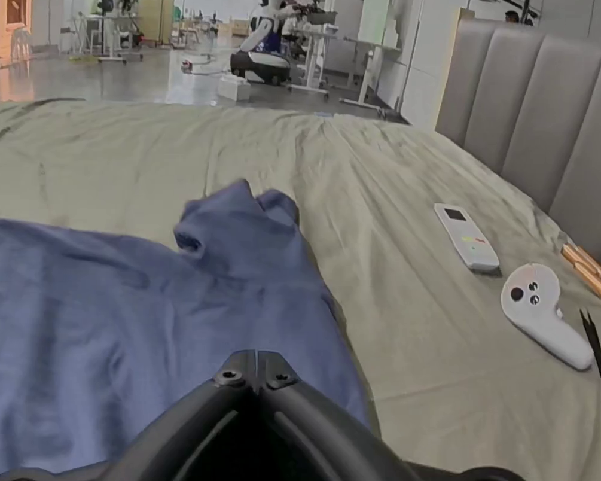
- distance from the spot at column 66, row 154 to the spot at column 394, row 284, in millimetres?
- 500 mm
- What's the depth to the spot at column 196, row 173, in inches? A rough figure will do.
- 18 in
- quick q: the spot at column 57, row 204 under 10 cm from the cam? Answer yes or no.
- no
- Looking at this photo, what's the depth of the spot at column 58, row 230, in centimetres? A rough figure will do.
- 28 cm
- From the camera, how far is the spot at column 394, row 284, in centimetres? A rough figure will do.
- 33 cm
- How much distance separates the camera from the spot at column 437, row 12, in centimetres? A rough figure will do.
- 229 cm
